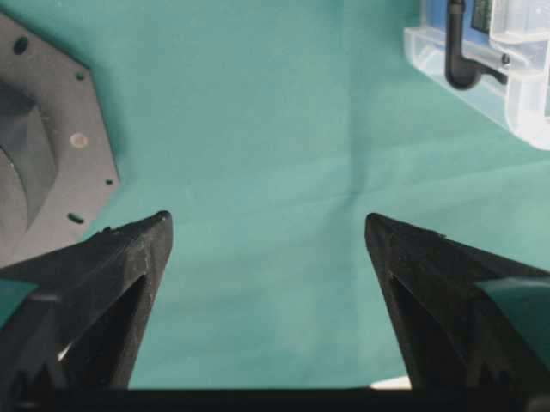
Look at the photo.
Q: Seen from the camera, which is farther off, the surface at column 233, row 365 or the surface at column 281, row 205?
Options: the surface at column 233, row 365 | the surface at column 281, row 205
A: the surface at column 233, row 365
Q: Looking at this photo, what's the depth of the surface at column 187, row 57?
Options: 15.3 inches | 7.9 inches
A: 15.3 inches
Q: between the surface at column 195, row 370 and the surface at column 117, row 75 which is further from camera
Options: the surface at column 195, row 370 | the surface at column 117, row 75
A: the surface at column 195, row 370
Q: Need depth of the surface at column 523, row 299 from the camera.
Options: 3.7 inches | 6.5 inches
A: 3.7 inches
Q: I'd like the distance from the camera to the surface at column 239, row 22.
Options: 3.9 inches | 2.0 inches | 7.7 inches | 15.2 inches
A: 15.2 inches
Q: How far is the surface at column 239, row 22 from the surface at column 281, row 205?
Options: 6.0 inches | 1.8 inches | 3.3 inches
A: 6.0 inches
